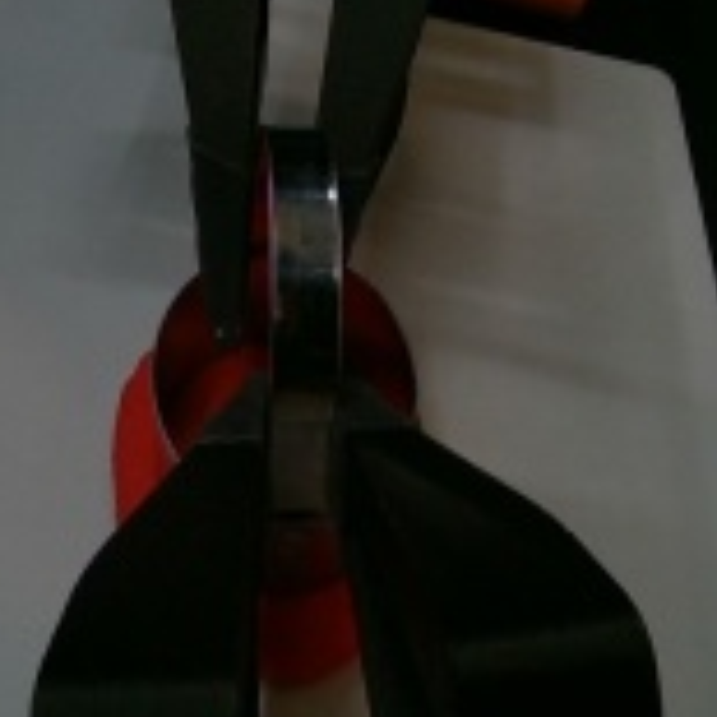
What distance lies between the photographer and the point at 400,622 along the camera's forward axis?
91mm

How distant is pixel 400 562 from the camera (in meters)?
0.090

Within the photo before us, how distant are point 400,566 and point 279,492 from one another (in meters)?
0.036

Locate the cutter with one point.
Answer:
[289, 228]

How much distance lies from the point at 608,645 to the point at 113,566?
58 mm

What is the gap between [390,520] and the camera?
97mm

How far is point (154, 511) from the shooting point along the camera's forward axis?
9.9 centimetres

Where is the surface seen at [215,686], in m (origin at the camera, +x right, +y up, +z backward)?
(-0.014, -0.025, -0.072)

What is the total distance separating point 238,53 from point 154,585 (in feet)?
0.320

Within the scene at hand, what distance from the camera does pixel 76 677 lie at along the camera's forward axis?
7.1 centimetres

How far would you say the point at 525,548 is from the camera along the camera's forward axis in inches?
3.68

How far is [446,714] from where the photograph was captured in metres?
0.075

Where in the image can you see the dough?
(150, 451)

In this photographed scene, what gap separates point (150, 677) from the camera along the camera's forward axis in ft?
0.236

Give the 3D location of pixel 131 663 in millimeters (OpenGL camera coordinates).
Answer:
(-24, -24, -74)
